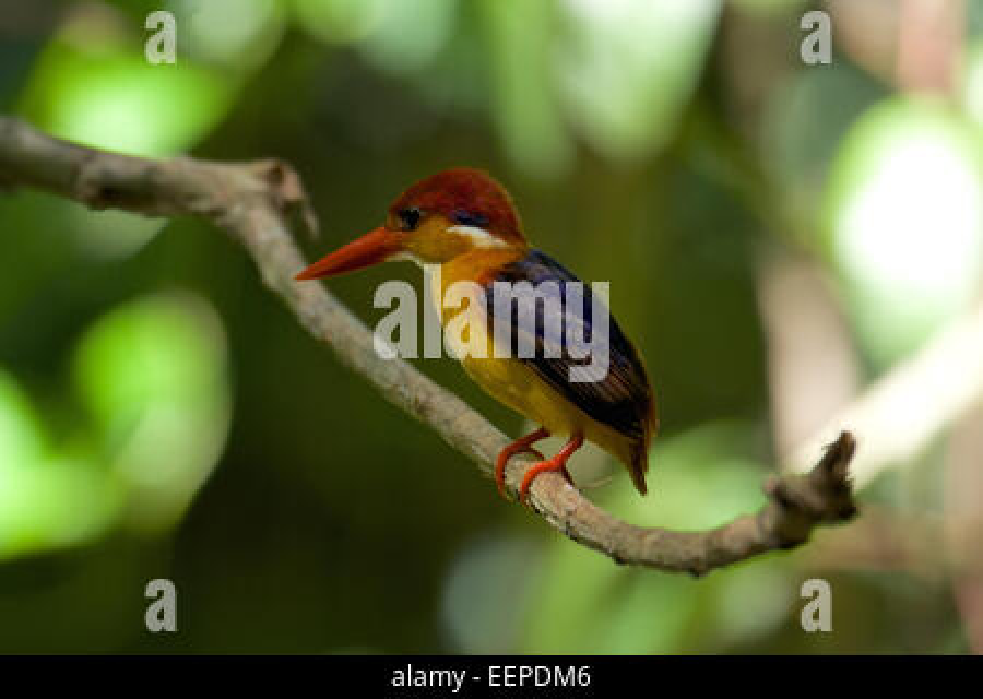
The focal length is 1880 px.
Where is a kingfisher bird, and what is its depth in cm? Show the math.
Location: (516, 378)
Opposite edges: (403, 195), (643, 492)
Apparent size = sqrt((643 - 403)^2 + (492 - 195)^2) = 382 px
Actual size ≈ 10.6 cm
Distance = focal length * actual size / apparent size = 1880 * 10.6 / 382 = 52.2 cm
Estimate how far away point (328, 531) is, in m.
0.753
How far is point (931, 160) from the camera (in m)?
0.672
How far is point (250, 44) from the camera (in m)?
0.687
